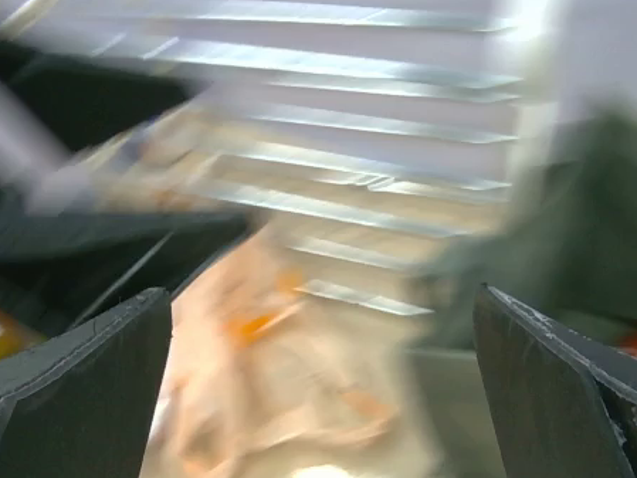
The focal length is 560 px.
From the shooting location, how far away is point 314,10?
62.4 cm

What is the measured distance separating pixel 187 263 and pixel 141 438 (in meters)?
0.084

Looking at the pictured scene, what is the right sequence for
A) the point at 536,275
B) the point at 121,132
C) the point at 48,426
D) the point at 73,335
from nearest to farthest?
the point at 48,426, the point at 73,335, the point at 121,132, the point at 536,275

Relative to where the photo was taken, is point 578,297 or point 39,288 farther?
point 578,297

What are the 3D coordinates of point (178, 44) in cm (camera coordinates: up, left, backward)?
(25.5, 18.4, -72.9)

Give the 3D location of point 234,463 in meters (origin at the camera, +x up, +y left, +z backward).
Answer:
(-0.214, 0.080, -0.535)

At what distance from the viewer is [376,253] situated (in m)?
0.696

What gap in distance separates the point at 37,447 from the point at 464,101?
2.005 ft

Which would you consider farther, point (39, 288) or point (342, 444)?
point (342, 444)

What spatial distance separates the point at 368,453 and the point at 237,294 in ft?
0.680

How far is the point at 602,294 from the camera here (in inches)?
17.96

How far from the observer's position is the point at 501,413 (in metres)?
0.127

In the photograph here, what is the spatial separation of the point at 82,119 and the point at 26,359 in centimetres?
18.5

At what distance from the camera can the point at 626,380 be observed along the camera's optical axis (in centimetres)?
8.4

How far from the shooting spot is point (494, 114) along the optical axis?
61.8cm

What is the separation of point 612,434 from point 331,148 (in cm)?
75.9

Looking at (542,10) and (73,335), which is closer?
(73,335)

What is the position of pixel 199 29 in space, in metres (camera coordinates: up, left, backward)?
(0.274, 0.155, -0.724)

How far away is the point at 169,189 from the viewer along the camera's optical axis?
0.842 metres

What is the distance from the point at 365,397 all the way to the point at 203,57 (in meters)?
0.484

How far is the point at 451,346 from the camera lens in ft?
0.994

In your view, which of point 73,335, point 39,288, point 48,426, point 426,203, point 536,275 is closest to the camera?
point 48,426

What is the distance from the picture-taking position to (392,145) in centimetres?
74.6
